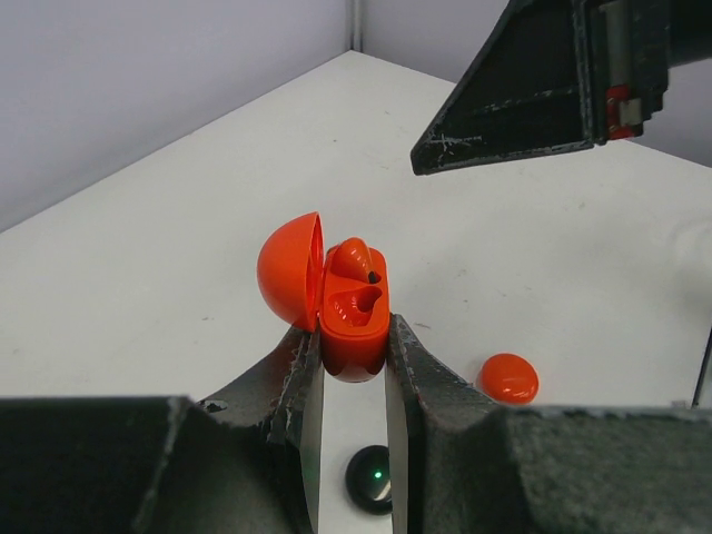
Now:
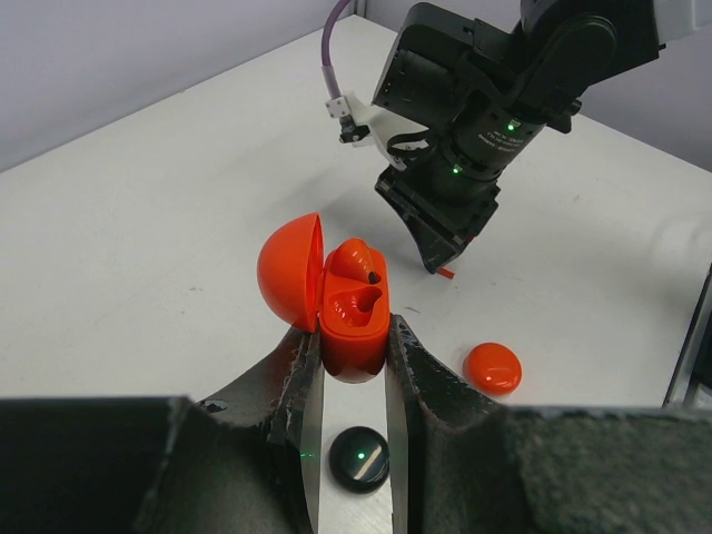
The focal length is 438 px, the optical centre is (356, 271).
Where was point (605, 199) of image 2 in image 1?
[612, 205]
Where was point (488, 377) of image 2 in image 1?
[506, 389]
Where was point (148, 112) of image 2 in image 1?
[158, 154]
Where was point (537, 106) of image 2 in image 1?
moved
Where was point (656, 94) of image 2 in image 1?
hidden
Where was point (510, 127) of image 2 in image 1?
moved
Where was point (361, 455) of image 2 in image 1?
[377, 474]
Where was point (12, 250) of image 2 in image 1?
[32, 291]
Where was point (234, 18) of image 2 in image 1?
[236, 61]
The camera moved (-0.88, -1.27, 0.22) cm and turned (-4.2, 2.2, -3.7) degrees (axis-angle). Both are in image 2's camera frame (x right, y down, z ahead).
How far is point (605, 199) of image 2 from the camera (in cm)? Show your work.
In image 1: (612, 205)
Lens distortion: small
With the camera's turn undone = (612, 205) rotated by (4.2, -2.2, 3.7) degrees = (598, 190)
Parallax in y = 190 - 199 = -9 px, too small to triangulate
Depth by eye ≈ 56.3 cm
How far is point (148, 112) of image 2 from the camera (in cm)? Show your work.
In image 1: (158, 154)
Lens distortion: small
With the camera's turn undone = (158, 154) rotated by (4.2, -2.2, 3.7) degrees = (142, 103)
Parallax in y = 103 - 112 = -9 px, too small to triangulate
Depth by eye ≈ 59.2 cm
